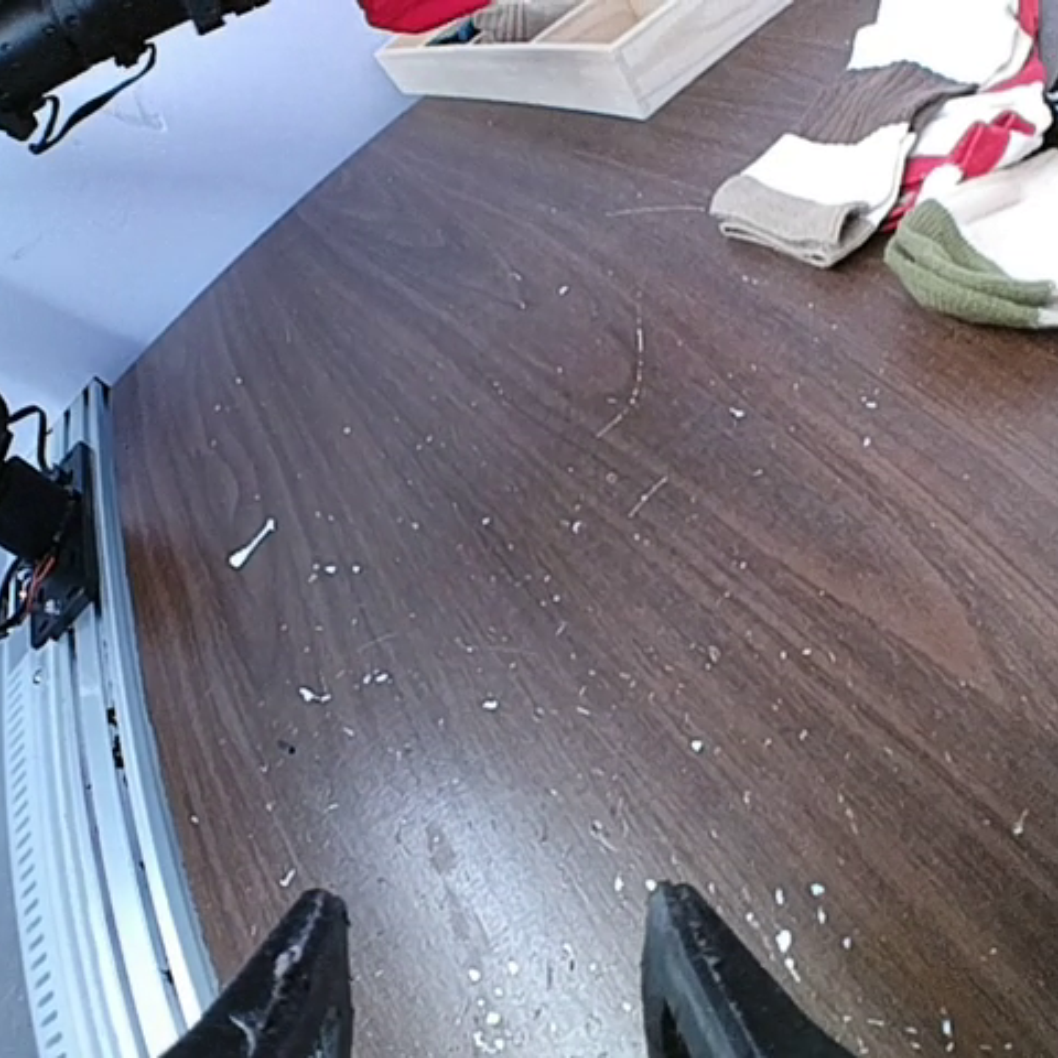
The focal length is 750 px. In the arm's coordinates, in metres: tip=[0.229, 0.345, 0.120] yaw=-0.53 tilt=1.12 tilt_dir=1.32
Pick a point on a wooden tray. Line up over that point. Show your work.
Wooden tray: at (618, 56)
Going straight down, the gripper lands at: (705, 950)
Error right in the image ≈ 0.055 m, ignoring height (the point only appears left of the landing spot because of the viewpoint)
Error up in the image ≈ 0.403 m
Image right, in the arm's axes = (cos(yaw), sin(yaw)) = (cos(-0.53), sin(-0.53)) = (0.863, -0.506)
Image up, in the arm's axes = (-sin(yaw), cos(yaw)) = (0.506, 0.863)
Move = error right × image right + error up × image up = 0.055 × (0.863, -0.506) + 0.403 × (0.506, 0.863) = (0.251, 0.320) m
Target = tip + move = (0.229, 0.345) + (0.251, 0.320) = (0.480, 0.665) m
Length of the move = √(0.251² + 0.320²) = 0.407 m
Lined up to begin with (within 0.02 m)? 0.407 ≥ 0.02, so no
